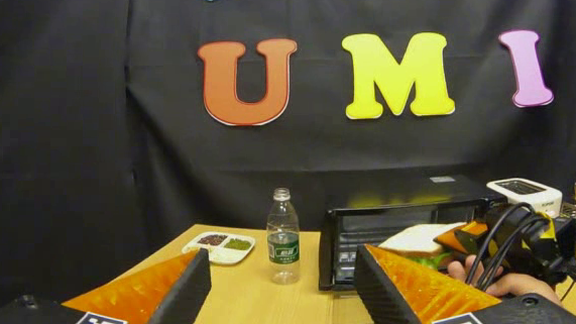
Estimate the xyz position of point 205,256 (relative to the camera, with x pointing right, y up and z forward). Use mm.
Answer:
(-39, -53, 147)

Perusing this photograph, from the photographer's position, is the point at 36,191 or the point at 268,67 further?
the point at 268,67

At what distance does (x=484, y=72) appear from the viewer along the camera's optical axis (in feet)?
2.707

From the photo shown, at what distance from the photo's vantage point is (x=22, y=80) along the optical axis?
1.889ft

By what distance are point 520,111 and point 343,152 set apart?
0.588 m

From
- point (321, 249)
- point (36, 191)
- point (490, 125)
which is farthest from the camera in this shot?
point (490, 125)

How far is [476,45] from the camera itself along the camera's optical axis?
83.6 centimetres

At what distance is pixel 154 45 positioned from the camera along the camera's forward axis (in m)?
0.905

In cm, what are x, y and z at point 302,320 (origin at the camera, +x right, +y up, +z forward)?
(2.2, -28.7, 45.3)

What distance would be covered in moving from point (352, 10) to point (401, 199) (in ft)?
2.293

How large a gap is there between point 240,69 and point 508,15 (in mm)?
941

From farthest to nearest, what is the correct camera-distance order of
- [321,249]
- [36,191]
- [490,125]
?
1. [490,125]
2. [36,191]
3. [321,249]

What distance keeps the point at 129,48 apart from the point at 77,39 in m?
0.210

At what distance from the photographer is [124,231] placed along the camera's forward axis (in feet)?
2.958

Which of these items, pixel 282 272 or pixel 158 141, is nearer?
pixel 282 272

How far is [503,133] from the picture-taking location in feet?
2.698

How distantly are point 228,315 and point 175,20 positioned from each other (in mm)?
952

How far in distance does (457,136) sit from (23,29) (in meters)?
1.252

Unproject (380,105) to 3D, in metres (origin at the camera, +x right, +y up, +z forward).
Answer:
(0.270, 0.180, 0.893)

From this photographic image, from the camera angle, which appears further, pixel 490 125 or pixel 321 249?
pixel 490 125

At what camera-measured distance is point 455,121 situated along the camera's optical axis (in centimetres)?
85.7

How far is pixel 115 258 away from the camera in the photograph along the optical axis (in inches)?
33.89

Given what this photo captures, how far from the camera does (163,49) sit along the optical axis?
2.987 ft
